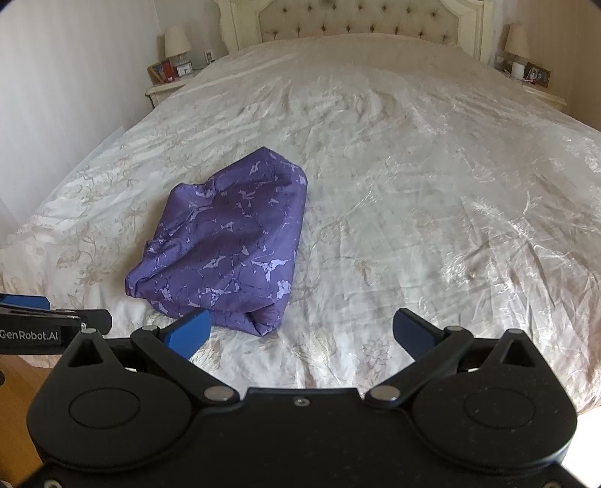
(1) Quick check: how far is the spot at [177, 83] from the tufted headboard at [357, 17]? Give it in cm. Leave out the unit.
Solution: 119.0
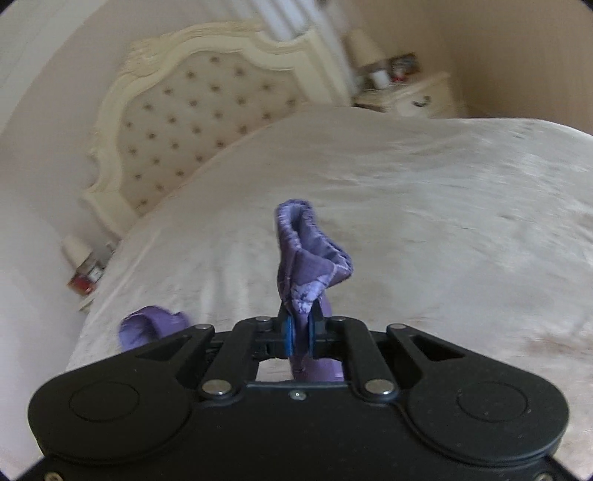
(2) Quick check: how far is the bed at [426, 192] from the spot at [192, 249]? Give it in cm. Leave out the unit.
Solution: 77.5
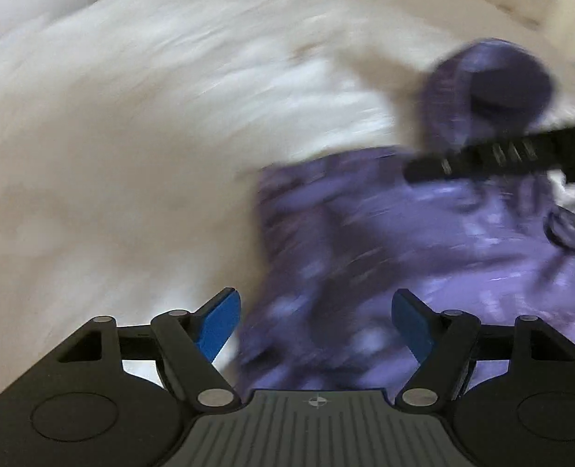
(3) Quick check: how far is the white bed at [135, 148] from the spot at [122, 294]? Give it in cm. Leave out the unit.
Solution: 12.9
